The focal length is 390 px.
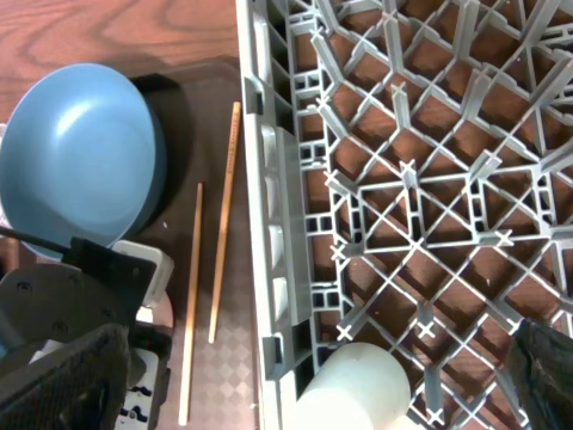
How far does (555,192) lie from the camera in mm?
290

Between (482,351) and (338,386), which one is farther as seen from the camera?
(482,351)

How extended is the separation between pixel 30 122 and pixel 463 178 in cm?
44.9

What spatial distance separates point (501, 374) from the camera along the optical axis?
0.962 feet

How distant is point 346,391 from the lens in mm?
251

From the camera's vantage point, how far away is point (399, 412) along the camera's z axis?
0.915ft

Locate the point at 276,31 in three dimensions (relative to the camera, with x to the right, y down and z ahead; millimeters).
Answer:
(-9, -164, 347)

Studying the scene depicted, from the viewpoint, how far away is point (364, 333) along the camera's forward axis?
33.6cm

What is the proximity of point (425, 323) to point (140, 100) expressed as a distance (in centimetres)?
33.6

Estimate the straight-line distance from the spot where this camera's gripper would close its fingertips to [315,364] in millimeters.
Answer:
262

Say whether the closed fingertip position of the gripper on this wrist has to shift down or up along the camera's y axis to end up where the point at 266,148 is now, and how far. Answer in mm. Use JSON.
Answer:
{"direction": "up", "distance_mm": 85}

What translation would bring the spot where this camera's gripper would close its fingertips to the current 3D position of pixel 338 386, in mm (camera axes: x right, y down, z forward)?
(28, 79, 159)

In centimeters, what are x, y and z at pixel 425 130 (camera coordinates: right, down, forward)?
(12.3, -7.4, 33.3)

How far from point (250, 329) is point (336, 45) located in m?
0.281

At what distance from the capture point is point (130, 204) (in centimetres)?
43.0

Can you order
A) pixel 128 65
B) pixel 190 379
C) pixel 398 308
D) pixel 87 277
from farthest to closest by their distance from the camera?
pixel 128 65
pixel 190 379
pixel 398 308
pixel 87 277

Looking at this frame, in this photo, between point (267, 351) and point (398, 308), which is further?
point (398, 308)

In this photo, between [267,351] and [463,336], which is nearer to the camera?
[267,351]

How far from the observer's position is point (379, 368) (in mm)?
286

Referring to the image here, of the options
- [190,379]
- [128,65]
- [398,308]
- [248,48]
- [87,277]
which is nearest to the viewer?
[87,277]

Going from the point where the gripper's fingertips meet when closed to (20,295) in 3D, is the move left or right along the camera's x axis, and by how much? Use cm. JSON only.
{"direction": "left", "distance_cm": 12.4}

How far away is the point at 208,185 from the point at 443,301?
25.0 centimetres

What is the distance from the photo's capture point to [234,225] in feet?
1.275

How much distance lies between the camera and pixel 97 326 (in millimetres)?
192

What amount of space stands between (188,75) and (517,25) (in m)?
0.317

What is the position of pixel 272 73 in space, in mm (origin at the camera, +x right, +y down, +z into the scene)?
(-11, -121, 331)

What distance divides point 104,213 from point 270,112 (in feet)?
0.800
